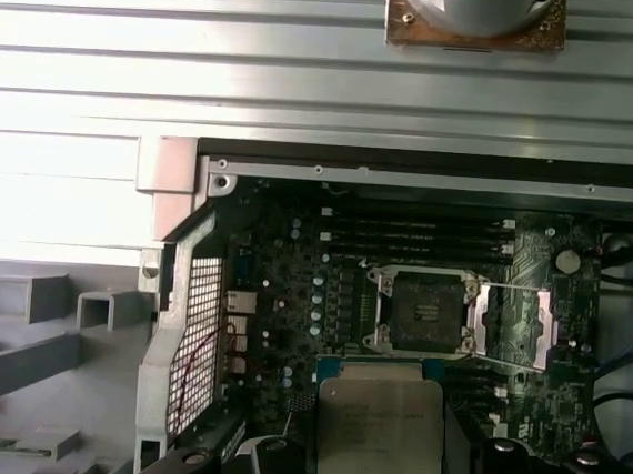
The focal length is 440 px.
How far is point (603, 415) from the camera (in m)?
0.373
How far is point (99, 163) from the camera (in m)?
0.404
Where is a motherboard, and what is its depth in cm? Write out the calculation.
Location: (486, 292)
Edge pixels: (227, 304), (594, 334)
Size in the image = sqrt((594 - 227)^2 + (334 - 304)^2) = 368 px
Real size: about 30.2 cm
Depth = focal length * real size / size in the image = 440 * 30.2 / 368 = 36.1 cm
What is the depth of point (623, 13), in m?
0.395
